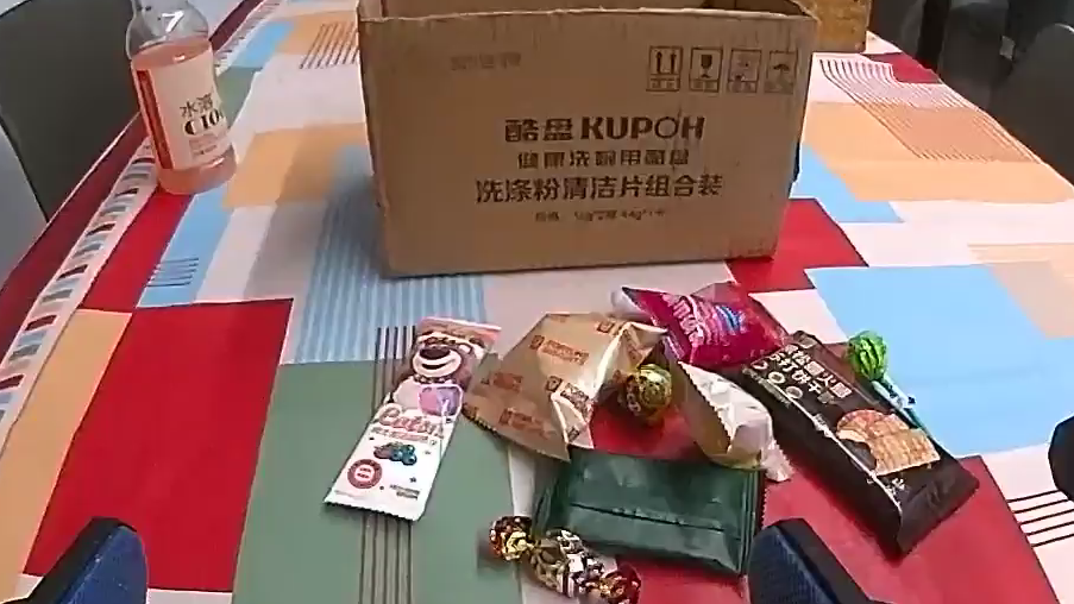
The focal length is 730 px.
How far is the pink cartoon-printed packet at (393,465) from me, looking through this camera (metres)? 0.298
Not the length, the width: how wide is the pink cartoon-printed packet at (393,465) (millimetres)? 34
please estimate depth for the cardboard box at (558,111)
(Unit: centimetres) 34.6
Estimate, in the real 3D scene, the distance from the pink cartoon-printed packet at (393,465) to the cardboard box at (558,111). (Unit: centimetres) 18.6
